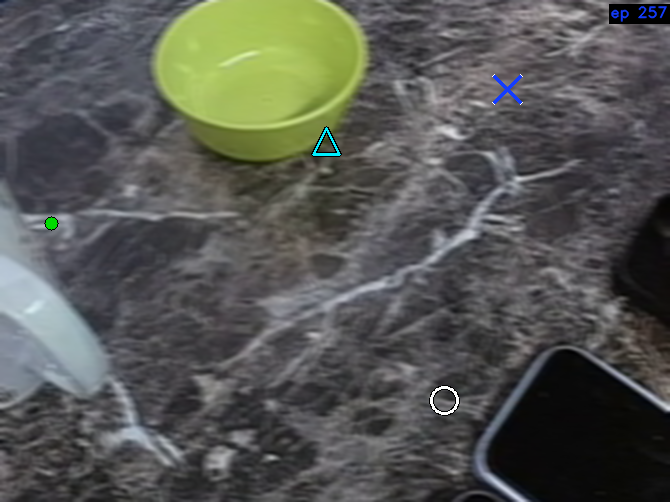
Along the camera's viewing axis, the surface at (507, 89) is 429 millimeters out.
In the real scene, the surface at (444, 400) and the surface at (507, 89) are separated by 205 millimeters, point to point.
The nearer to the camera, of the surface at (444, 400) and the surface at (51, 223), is the surface at (444, 400).
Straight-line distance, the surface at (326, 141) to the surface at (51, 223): 160 millimeters.
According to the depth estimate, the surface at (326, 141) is 405 millimeters from the camera.
